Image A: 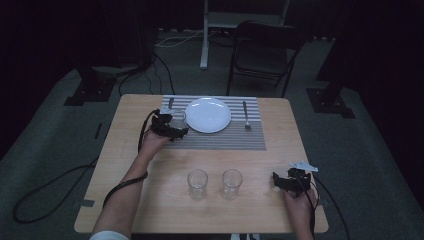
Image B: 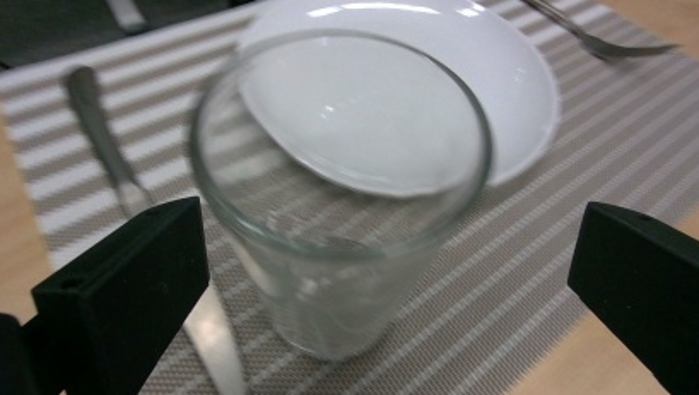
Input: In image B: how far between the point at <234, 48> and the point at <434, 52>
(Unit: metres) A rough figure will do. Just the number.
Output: 0.14
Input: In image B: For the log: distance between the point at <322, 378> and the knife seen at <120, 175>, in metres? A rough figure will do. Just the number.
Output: 0.15
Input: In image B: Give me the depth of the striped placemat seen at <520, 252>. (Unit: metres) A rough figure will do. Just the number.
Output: 0.19
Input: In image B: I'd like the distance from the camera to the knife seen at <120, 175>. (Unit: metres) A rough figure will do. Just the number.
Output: 0.19
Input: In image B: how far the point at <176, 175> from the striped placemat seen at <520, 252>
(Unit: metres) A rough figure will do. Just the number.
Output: 0.19
